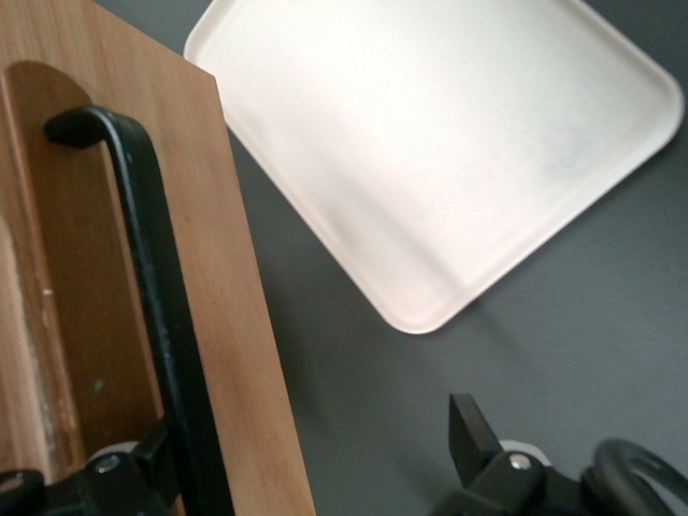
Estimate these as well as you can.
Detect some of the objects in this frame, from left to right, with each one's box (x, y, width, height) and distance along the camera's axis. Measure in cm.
- wooden drawer: [0, 0, 314, 516], 12.2 cm
- white plastic tray: [185, 0, 498, 333], 34.2 cm

